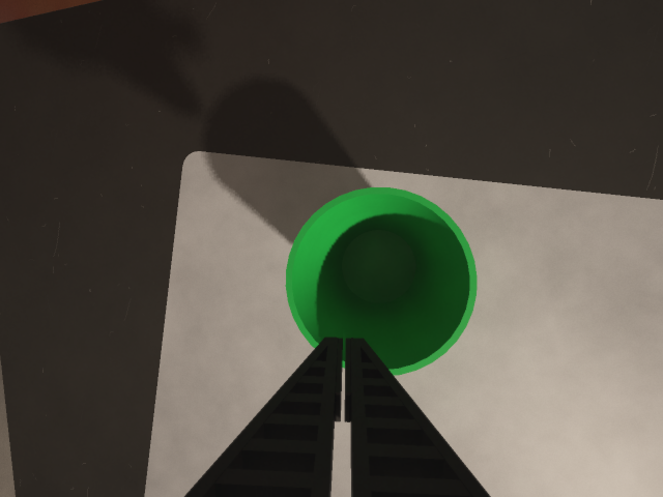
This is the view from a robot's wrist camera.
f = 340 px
camera to the cup at (382,276) distance pls Answer: 9.9 in.
In this picture, how far from the camera is the surface at (595,297)? Answer: 9.3 in.
Estimate how far from the lens the surface at (642,63) is. Answer: 9.0 in.
Out of the surface at (500,370) and the surface at (131,181), which one is the farther away? Answer: The surface at (131,181).
Give me the depth of the surface at (198,262). Answer: 10.8 in.
Let me know the depth of the surface at (165,152). Answer: 10.9 in.
Depth reading at the surface at (329,180)? Answer: 10.2 in.
Taking depth into account, what's the distance between the surface at (165,152) and the cup at (382,276)? Answer: 7.9 in.
